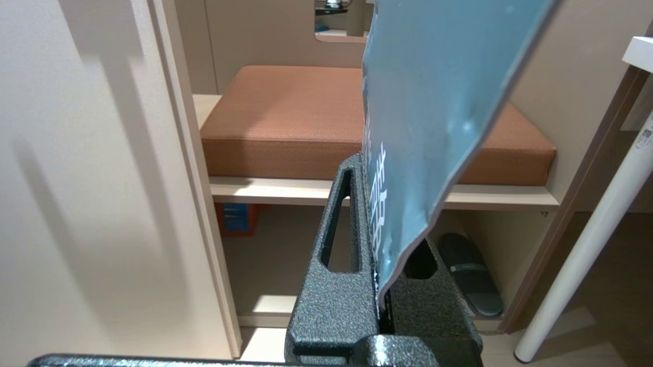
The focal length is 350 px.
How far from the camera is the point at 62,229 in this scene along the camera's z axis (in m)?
0.574

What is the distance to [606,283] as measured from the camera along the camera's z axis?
1031mm

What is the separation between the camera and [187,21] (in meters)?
0.954

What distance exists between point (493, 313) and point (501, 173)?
378 mm

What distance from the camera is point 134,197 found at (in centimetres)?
54.1

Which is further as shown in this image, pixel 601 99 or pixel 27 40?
pixel 601 99

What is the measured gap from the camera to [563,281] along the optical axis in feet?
2.238

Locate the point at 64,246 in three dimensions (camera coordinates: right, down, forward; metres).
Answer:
(-0.444, 0.107, 0.594)

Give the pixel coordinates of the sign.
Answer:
(434, 98)

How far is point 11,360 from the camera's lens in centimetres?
78.3

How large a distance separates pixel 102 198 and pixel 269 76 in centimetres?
52.7

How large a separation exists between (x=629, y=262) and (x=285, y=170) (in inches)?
45.84

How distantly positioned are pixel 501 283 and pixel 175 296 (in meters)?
0.753

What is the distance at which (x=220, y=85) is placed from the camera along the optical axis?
1.055 metres

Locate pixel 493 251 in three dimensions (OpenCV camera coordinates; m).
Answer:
(0.439, 0.180, 0.913)

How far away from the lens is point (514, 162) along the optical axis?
2.195 ft

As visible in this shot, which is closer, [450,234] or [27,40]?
[27,40]

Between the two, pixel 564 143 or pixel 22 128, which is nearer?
pixel 22 128
